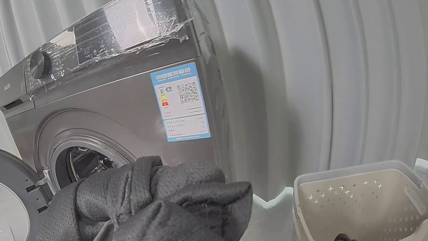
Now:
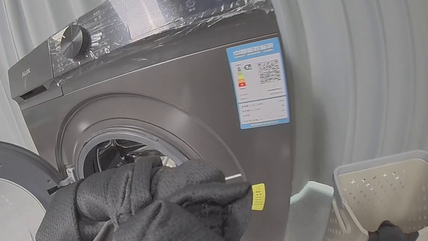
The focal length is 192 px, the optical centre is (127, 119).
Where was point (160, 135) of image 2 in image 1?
[110, 144]
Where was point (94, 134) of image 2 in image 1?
[60, 141]
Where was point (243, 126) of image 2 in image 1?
[169, 139]
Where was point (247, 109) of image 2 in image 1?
[172, 125]
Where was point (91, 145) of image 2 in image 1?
[58, 151]
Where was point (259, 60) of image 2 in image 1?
[178, 82]
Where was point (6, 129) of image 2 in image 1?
[0, 132]
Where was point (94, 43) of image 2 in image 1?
[54, 66]
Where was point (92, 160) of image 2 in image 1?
[64, 164]
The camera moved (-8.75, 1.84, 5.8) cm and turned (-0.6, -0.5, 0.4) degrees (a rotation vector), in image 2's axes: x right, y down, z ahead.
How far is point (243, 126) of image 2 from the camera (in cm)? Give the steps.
Match in image 1: (169, 139)
Lens distortion: too large to triangulate
Depth by eye ≈ 23.8 cm
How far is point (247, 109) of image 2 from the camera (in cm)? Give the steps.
Match in image 1: (172, 125)
Lens distortion: too large to triangulate
Depth by eye ≈ 22.8 cm
